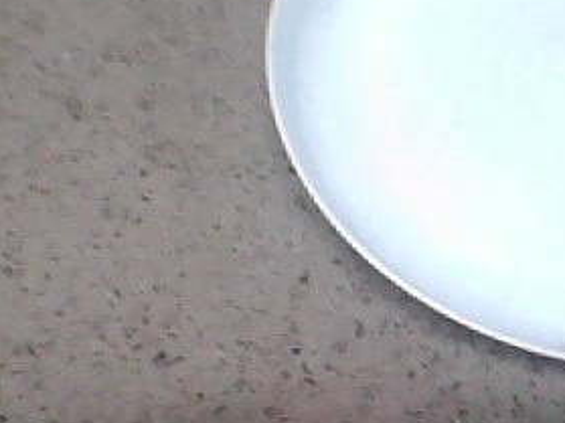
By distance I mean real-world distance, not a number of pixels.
[request] What's the distance between point (337, 363) and point (61, 199)? No need to be exact. Tell me briefly.
[reply] Approximately 9 cm.
[request] Measure point (347, 138) to point (187, 401), straight line. No need to be exact. Tell me briefly.
[reply] The distance is about 8 cm.
[request] Tell me the distance from the camera to point (414, 320). No need to be exact. Tell me briefly.
[reply] That's 25 cm.
[request] How do point (381, 55) and point (187, 401) compare, which is closer to the camera? Tell me briefly.
[reply] Point (187, 401), I think.
[request] Give an estimate of the distance between point (290, 219) and point (381, 55). No need to be exact. Tell me briefly.
[reply] I get 6 cm.
[request] Point (61, 199) is how far from the camera? No need to be exact. Tell me briefly.
[reply] Estimated at 27 cm.
[request] Estimate the distance between the camera and point (290, 219). No need to be exact. Tell me briefly.
[reply] Around 27 cm.
[request] What distance is point (347, 138) from the camera at? No need to be exact. Tell me briefly.
[reply] Maybe 27 cm.
